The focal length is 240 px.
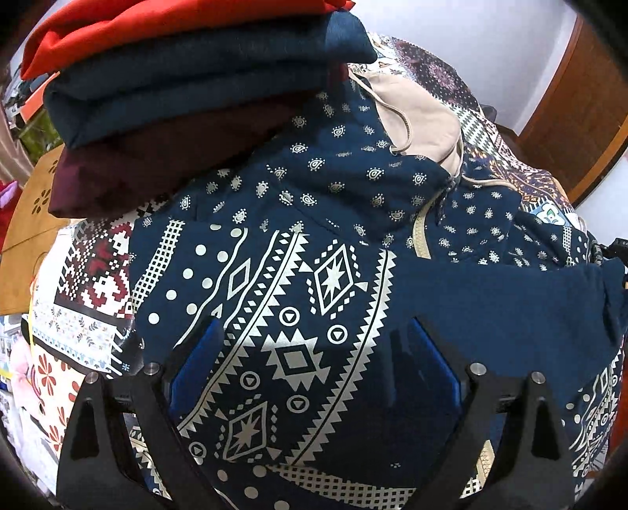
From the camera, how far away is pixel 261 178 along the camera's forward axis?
0.16 m

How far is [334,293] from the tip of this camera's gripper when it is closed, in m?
0.02

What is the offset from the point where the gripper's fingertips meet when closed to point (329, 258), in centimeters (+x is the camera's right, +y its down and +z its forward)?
(0.9, -3.3, 2.3)

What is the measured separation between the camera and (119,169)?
0.13 m

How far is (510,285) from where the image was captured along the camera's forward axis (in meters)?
0.16

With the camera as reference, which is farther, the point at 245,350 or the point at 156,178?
the point at 156,178

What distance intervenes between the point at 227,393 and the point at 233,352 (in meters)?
0.03

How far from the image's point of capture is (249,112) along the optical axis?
5.71 inches

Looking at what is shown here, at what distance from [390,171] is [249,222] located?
101 millimetres

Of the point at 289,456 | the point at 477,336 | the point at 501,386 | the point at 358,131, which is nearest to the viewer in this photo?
the point at 501,386

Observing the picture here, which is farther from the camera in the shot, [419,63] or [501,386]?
[419,63]

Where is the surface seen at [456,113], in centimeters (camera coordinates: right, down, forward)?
(30.1, -30.2, 38.5)

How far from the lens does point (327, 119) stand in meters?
0.16

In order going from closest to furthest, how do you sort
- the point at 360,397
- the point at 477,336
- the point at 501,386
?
the point at 501,386 < the point at 360,397 < the point at 477,336

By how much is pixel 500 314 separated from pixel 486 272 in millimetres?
39

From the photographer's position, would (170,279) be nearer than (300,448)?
No

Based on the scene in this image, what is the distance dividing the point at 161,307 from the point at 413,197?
0.19 metres

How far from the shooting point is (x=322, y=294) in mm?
144

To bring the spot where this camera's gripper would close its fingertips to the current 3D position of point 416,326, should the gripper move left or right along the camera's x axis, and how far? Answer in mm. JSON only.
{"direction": "right", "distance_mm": 45}

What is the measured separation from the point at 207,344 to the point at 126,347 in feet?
0.34

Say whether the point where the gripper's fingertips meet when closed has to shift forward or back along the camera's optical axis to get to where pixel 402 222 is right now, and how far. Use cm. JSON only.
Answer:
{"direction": "forward", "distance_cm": 3.9}

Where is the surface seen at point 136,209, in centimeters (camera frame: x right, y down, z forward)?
(-16.6, -4.2, 17.5)

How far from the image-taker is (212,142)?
151 mm

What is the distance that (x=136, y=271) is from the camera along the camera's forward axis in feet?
0.45

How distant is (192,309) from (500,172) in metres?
0.44

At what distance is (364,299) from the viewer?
5.73 inches

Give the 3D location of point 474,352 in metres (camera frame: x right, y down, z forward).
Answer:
(0.109, 0.067, 0.129)
